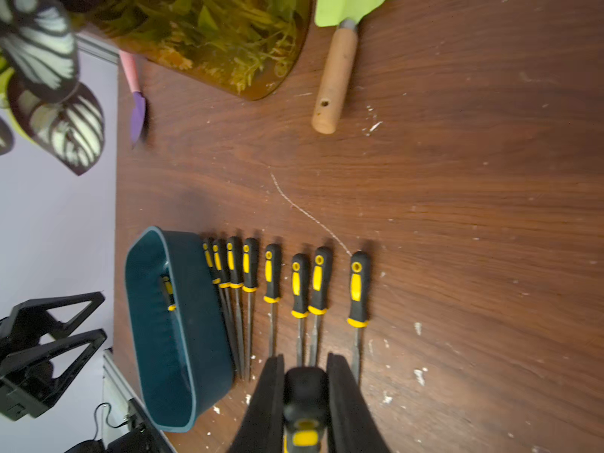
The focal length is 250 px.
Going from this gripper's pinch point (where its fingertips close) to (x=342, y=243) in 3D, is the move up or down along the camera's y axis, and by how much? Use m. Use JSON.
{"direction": "up", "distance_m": 0.037}

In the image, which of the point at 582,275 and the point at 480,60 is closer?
the point at 582,275

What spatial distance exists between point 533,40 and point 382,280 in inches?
7.05

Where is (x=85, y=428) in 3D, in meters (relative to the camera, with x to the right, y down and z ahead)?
(-0.594, 0.516, 0.668)

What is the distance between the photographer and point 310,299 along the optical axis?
253mm

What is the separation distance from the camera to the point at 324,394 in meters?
0.070

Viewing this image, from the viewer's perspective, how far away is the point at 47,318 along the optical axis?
1.039ft

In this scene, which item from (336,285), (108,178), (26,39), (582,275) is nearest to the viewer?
(26,39)

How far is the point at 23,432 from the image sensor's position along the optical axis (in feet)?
1.898

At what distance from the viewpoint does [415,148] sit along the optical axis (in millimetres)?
205

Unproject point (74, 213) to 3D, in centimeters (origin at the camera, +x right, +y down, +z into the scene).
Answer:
(-56.5, -2.9, 60.5)

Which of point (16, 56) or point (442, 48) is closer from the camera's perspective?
point (16, 56)

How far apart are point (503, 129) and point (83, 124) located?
291 millimetres

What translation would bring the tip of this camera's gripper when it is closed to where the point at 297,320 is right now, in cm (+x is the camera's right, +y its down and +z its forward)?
(-0.6, 4.2, 17.5)

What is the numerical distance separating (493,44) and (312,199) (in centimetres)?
17.0

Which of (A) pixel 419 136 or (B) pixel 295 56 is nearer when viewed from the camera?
(A) pixel 419 136

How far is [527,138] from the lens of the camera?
167mm

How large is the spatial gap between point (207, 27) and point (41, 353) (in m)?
0.341

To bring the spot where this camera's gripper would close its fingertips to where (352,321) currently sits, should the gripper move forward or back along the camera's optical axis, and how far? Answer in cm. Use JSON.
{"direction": "forward", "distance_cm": 12.9}

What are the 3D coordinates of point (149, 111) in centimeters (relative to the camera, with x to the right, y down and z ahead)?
(-29.3, -20.7, 47.8)

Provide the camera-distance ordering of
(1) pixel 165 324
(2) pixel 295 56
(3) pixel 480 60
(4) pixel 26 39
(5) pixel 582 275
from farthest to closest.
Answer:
(1) pixel 165 324
(2) pixel 295 56
(3) pixel 480 60
(5) pixel 582 275
(4) pixel 26 39

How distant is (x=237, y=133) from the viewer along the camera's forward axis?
1.072 feet

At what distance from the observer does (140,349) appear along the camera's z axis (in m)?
0.395

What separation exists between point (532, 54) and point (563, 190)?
8.3cm

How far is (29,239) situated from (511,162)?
0.849 metres

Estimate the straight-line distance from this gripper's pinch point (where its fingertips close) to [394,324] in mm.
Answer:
145

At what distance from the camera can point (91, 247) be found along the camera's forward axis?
25.08 inches
